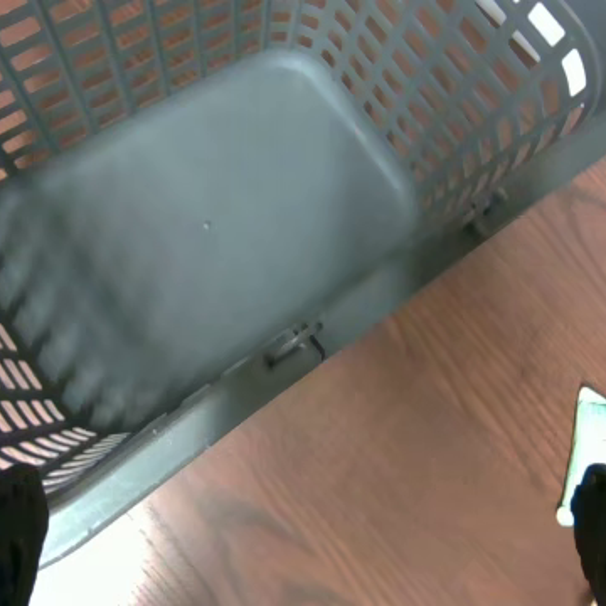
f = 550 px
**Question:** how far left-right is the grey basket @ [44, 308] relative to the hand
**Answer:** left 22.0 cm

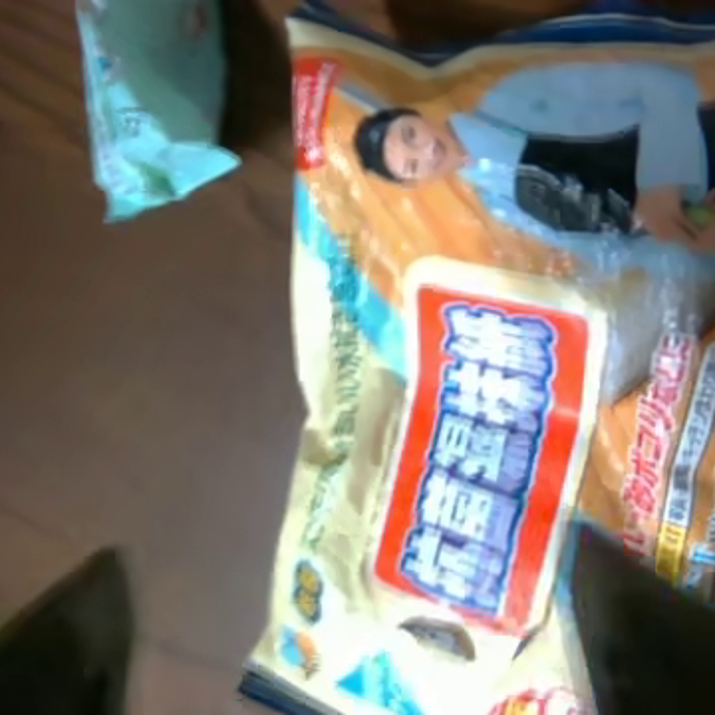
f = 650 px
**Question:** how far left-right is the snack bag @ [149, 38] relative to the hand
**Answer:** left 5.6 cm

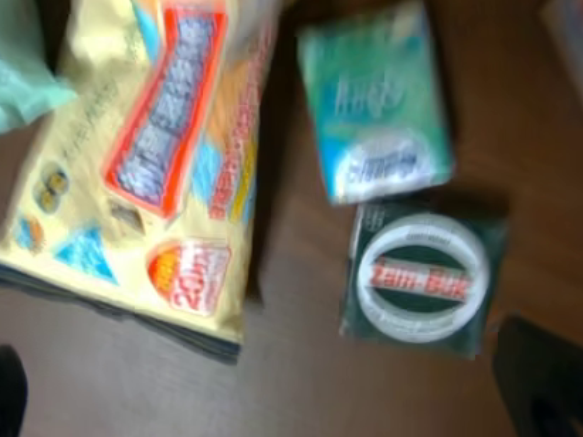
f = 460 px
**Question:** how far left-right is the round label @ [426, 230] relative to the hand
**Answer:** right 8.0 cm

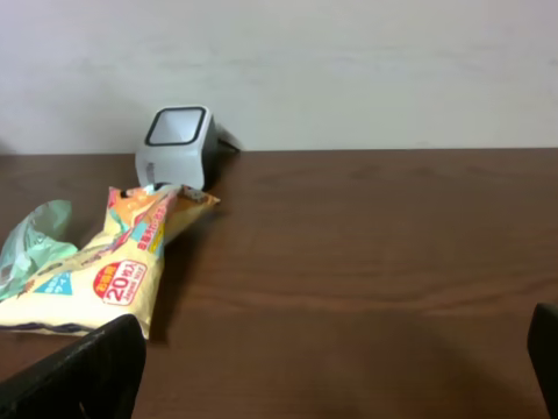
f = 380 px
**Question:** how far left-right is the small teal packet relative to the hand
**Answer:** left 27.4 cm

